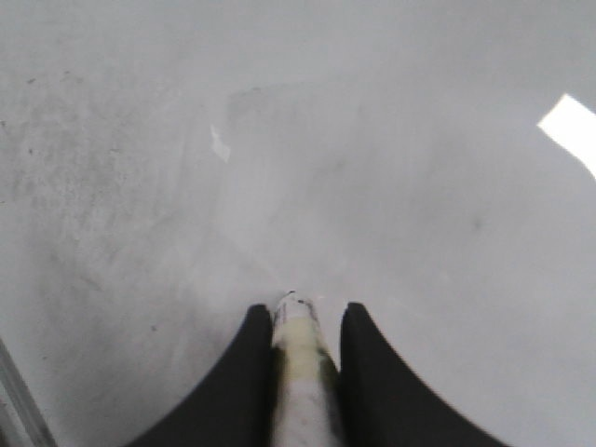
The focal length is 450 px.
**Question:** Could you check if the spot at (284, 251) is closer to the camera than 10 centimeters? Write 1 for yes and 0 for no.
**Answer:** 0

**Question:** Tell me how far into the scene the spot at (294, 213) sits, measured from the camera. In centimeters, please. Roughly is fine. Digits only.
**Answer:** 21

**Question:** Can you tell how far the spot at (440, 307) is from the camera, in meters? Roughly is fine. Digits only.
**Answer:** 0.19

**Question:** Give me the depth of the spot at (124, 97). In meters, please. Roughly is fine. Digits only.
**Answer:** 0.24

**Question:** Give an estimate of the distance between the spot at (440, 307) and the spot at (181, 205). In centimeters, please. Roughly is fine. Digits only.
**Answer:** 13

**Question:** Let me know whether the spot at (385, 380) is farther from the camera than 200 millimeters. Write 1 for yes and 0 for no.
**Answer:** 0

